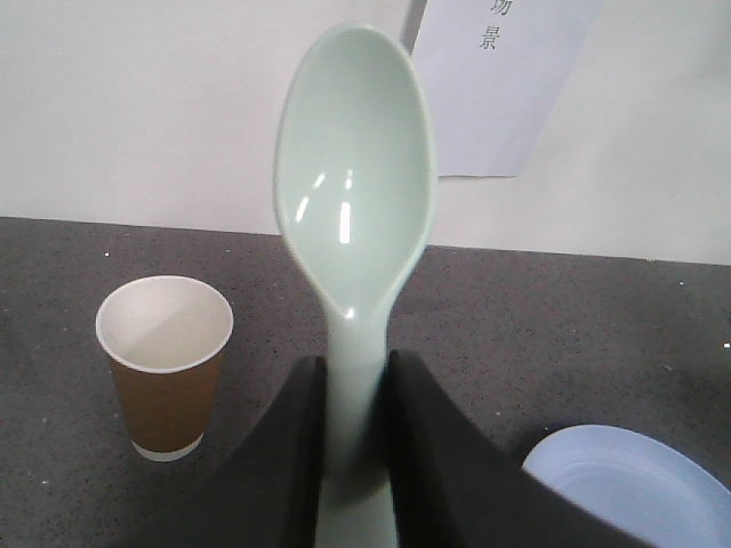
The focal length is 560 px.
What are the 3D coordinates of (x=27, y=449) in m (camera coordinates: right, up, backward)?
(-0.247, -0.152, -0.434)

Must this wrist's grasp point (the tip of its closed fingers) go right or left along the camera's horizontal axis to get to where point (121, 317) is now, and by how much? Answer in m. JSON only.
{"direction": "left", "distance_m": 0.164}

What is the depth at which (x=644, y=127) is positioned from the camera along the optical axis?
0.663 meters

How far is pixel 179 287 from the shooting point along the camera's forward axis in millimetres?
422

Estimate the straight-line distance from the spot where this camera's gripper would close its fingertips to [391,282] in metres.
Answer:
0.024

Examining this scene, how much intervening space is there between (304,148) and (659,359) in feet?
2.124

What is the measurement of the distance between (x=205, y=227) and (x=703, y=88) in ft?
1.936

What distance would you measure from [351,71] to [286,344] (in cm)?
45.3

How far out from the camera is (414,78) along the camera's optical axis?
134 mm

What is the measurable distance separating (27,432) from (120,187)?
278mm

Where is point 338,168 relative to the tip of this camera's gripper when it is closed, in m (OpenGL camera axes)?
(-0.003, 0.049, -0.010)

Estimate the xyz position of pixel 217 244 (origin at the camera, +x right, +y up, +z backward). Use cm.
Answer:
(-15.7, 0.6, -65.7)

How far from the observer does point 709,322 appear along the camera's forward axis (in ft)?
2.358

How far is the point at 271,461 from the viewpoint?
7.8 cm

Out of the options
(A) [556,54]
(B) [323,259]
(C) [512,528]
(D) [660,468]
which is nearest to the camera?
(C) [512,528]

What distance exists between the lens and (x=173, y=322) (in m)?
0.434

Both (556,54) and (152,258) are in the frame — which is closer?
(556,54)

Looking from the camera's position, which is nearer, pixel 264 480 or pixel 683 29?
pixel 264 480

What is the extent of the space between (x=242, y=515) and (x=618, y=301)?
73.9 cm

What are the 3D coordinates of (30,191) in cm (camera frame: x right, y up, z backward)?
(-34.7, 6.3, -61.4)

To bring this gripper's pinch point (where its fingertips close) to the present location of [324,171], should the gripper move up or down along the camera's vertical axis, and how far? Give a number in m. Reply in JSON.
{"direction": "up", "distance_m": 0.048}

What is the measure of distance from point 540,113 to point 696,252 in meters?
0.373

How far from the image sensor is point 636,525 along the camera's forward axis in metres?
0.471

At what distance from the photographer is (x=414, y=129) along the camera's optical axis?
133mm

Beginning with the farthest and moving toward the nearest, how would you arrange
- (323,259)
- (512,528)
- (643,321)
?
(643,321) → (323,259) → (512,528)

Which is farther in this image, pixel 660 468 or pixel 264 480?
pixel 660 468

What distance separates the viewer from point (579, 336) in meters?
0.651
